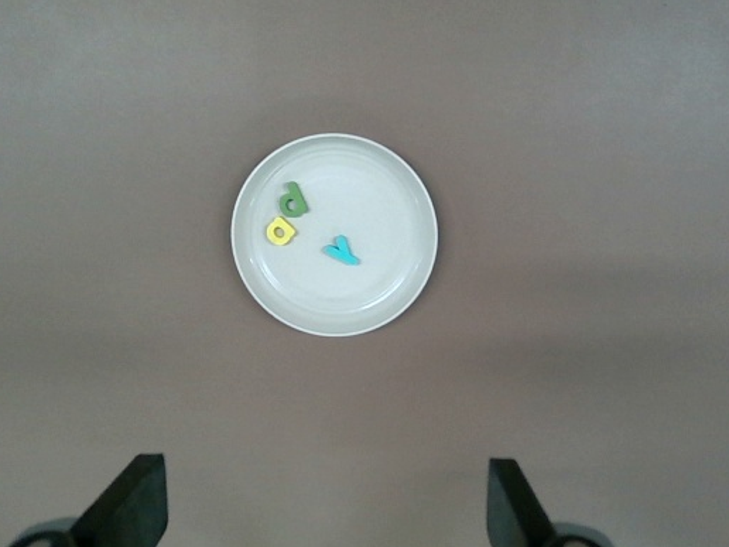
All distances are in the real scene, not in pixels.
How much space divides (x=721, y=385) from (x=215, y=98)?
23.80 inches

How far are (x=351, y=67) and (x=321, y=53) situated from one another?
1.20 inches

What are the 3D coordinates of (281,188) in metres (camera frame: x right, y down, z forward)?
(-0.080, -0.082, 0.533)

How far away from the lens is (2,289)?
1.856ft

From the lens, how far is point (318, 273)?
554 mm

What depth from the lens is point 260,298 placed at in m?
0.544

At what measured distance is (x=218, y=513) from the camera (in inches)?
24.69

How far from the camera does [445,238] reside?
54.9 centimetres

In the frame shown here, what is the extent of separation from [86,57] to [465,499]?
0.605 m

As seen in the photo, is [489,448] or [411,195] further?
[489,448]

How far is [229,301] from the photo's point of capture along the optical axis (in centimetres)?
56.7

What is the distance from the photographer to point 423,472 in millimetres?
612

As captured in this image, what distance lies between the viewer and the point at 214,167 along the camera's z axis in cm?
53.4

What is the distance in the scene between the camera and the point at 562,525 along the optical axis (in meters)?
0.620

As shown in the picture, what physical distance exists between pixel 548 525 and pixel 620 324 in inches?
19.99

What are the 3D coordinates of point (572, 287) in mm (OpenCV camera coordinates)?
(214, 15, 560)

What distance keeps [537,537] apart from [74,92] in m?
0.560

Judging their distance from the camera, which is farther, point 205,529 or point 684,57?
point 205,529

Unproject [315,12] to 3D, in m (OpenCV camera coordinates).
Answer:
(-0.045, -0.241, 0.500)

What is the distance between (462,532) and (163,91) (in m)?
0.574

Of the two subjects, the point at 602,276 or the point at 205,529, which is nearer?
the point at 602,276
